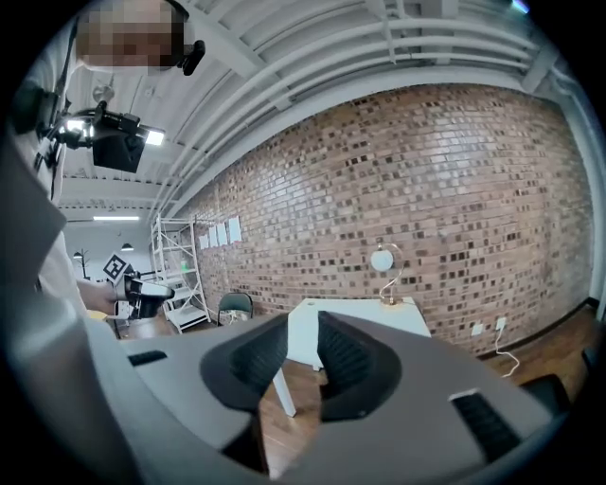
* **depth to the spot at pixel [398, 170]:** 83.5 centimeters
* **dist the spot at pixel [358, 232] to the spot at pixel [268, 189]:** 95.0 centimeters
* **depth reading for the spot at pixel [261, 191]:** 141.3 centimeters
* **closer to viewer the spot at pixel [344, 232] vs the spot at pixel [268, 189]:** the spot at pixel [344, 232]
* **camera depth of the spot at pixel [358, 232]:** 99.7 centimeters
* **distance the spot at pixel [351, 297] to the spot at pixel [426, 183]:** 99.7 centimeters
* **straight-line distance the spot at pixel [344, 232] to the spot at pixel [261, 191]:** 93.7 centimeters
